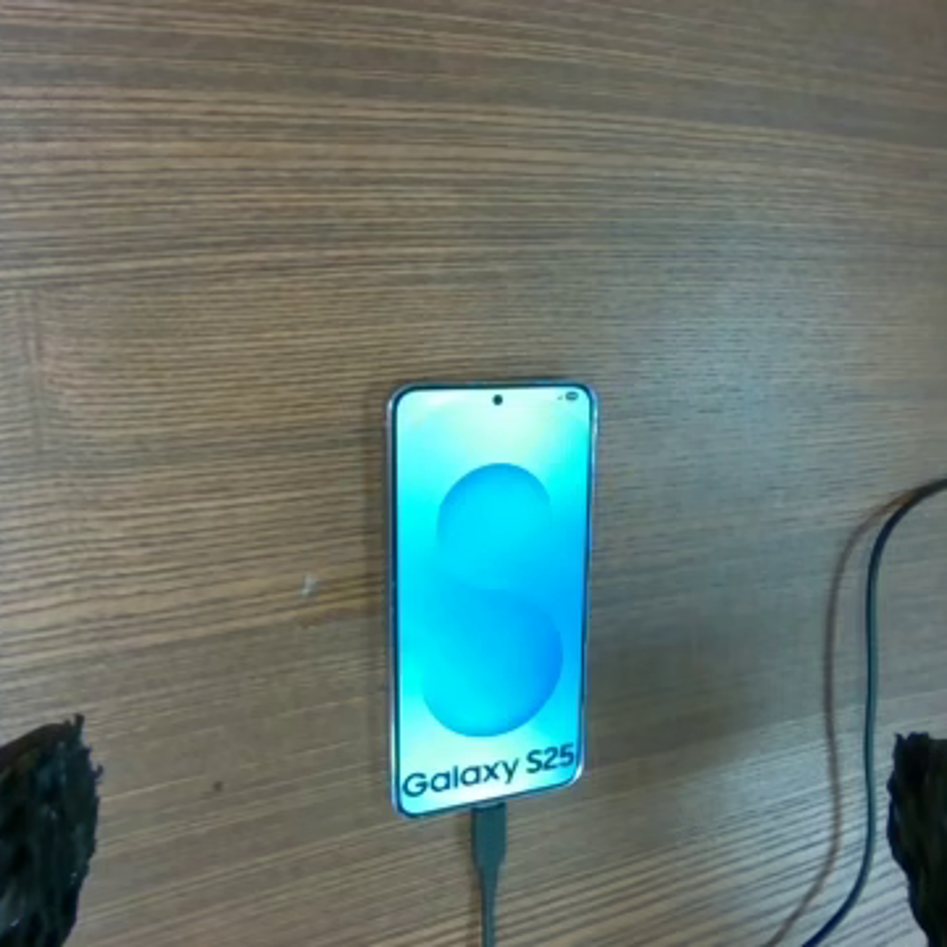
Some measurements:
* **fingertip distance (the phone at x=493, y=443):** 7 in
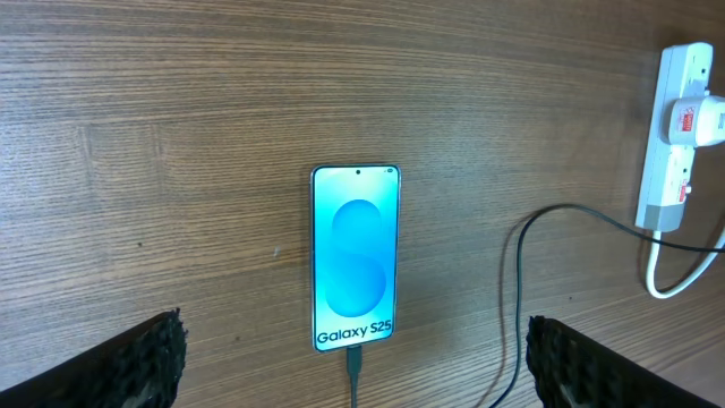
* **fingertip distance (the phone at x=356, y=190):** 7 in
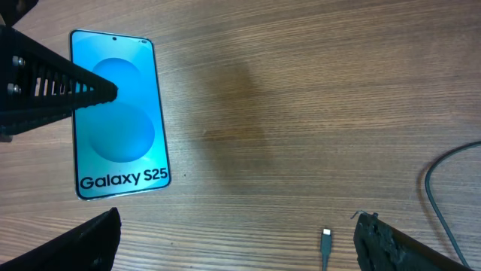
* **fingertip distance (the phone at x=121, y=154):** 5 in
